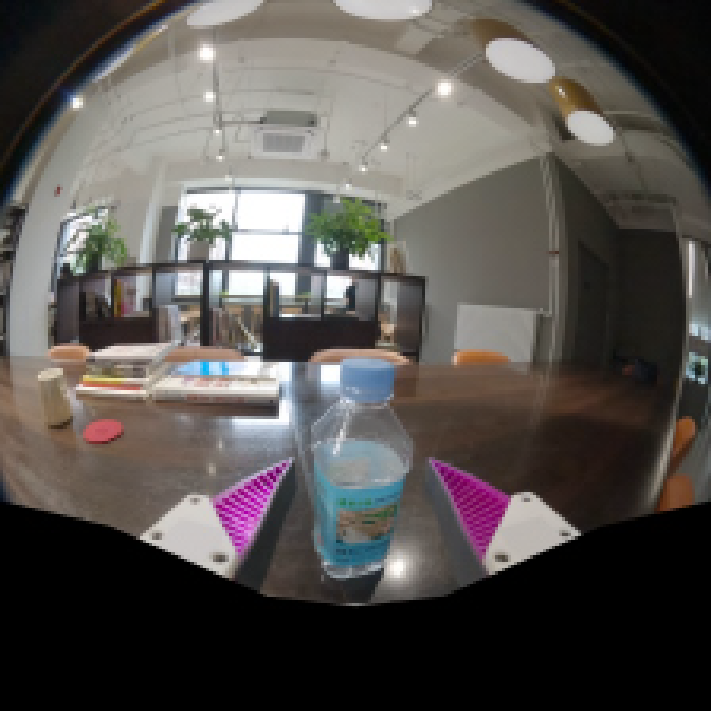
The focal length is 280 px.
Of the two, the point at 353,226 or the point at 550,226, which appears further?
the point at 550,226

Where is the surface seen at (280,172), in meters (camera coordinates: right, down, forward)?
(-1.658, -3.993, 4.976)

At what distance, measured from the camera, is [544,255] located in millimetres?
2458

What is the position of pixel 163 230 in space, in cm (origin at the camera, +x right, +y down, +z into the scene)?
(-448.4, -289.7, 476.0)

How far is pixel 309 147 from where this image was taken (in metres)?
3.001

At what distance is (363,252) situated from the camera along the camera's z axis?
190.2cm

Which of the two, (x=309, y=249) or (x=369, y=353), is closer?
(x=369, y=353)

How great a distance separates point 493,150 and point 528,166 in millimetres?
857

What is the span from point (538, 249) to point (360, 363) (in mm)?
3407

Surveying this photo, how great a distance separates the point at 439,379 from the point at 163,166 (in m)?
7.044

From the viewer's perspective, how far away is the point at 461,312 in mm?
4042

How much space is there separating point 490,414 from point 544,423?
0.428 ft

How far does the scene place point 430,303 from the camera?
5030 millimetres

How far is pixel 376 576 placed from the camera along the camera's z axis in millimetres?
169

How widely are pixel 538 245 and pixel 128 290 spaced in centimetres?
393.5

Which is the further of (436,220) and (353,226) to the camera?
(436,220)

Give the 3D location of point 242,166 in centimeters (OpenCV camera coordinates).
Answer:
(-250.2, -414.6, 467.1)

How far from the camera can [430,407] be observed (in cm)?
57.9

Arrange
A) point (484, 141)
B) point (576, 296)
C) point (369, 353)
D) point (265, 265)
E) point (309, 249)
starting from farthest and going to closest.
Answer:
point (309, 249)
point (484, 141)
point (576, 296)
point (265, 265)
point (369, 353)

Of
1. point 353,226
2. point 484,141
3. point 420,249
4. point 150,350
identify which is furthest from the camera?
point 420,249

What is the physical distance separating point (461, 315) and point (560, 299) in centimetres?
183.0

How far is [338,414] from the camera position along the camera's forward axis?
0.519 ft

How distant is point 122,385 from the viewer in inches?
17.48
